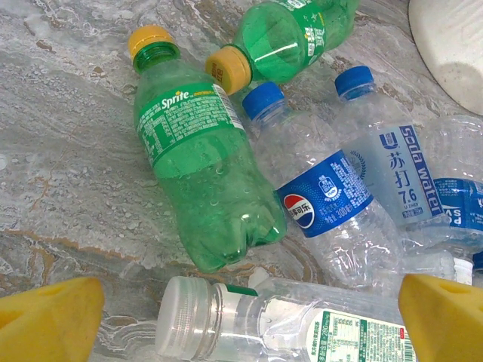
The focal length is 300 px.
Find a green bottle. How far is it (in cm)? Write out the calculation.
Location: (192, 133)
Edges: (150, 163), (238, 120)
Size in the image = √((238 - 150)² + (163 - 120)²) = 98 px
Actual size ≈ 5.6 cm
Distance = focal length × actual size / size in the image = 300 × 5.6 / 98 = 17.1 cm
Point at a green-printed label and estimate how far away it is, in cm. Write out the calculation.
Location: (192, 109)
Edges: (140, 137), (229, 100)
Size in the image = √((229 - 140)² + (137 - 100)²) = 96 px
Actual size ≈ 5.6 cm
Distance = focal length × actual size / size in the image = 300 × 5.6 / 96 = 17.5 cm
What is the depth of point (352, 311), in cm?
16.8
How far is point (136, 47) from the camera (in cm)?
18.8
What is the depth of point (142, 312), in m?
0.18
